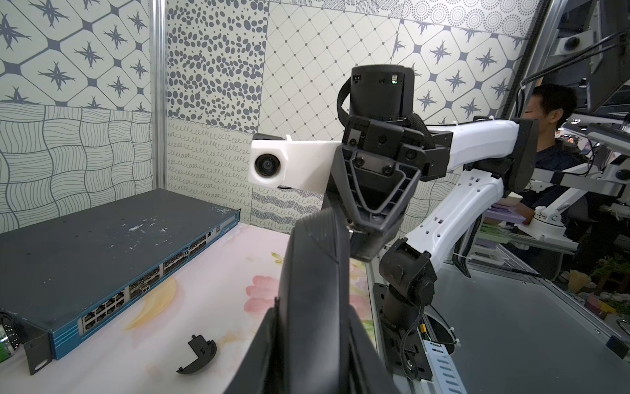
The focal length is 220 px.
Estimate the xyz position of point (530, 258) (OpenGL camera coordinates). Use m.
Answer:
(1.053, -0.282, -1.129)

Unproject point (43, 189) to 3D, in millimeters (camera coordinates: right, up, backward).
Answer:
(-602, 16, -483)

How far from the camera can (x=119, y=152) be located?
0.642m

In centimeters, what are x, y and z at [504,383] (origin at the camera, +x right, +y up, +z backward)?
(31.1, -28.6, -38.2)

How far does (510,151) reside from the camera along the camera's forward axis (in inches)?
15.41

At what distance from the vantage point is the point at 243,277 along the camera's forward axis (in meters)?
0.497

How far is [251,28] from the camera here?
64.1 centimetres

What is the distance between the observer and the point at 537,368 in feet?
1.381

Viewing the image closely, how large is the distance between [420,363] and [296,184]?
1.200ft

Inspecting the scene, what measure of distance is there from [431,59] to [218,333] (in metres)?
0.768

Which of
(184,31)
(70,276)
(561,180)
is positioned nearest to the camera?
(70,276)

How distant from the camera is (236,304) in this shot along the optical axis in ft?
1.394

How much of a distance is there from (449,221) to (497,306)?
0.341 metres

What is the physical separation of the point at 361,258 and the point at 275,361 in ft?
0.252

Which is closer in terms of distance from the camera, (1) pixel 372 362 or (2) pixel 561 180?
(1) pixel 372 362

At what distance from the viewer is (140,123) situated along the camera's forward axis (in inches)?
27.24

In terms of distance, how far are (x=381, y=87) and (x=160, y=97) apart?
0.781m

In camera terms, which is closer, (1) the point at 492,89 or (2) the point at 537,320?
(2) the point at 537,320

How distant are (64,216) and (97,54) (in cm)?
37.3

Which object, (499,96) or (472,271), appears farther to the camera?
(472,271)

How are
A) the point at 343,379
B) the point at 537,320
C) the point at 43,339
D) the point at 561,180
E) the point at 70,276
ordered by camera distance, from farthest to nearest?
the point at 561,180, the point at 537,320, the point at 70,276, the point at 43,339, the point at 343,379

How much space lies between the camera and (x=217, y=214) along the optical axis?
25.42 inches

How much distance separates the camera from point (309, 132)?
693mm
